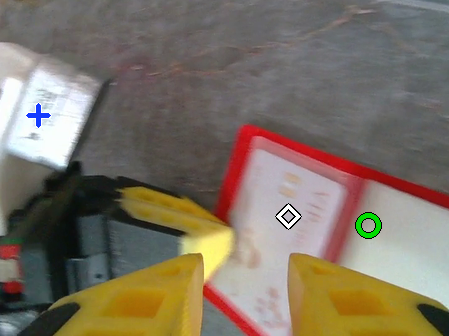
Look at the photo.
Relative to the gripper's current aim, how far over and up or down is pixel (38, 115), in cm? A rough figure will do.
8 to the left, 3 up
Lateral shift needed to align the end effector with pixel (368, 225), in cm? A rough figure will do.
5 to the right
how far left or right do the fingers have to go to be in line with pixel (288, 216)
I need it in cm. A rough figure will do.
2 to the right
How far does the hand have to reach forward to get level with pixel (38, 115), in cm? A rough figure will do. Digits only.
5
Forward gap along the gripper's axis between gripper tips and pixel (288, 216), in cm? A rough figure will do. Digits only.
6
